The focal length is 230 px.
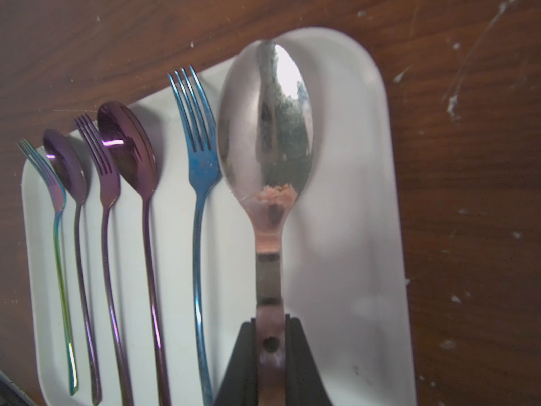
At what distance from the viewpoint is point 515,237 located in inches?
3.12

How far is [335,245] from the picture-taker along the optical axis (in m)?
0.103

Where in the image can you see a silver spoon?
(265, 123)

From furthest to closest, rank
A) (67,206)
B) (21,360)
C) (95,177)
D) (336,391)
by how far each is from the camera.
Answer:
(21,360) > (67,206) > (95,177) > (336,391)

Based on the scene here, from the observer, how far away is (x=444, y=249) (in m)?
0.087

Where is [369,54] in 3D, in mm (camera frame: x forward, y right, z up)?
(95, 40, 56)

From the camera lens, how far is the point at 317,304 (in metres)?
0.107

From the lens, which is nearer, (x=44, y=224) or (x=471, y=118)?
(x=471, y=118)

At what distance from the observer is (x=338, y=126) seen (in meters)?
0.100

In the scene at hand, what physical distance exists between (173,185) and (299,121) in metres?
0.090

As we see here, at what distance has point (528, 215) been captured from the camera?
7.8 cm

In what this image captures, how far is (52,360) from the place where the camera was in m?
0.211

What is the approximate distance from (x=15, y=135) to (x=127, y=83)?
0.667 feet

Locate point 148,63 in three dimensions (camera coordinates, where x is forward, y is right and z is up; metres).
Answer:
(0.149, -0.082, 0.087)

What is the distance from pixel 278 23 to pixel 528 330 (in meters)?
0.149

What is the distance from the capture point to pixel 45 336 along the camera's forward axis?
8.23 inches

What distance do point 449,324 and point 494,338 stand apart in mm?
13

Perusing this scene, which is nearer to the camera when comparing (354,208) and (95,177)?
(354,208)
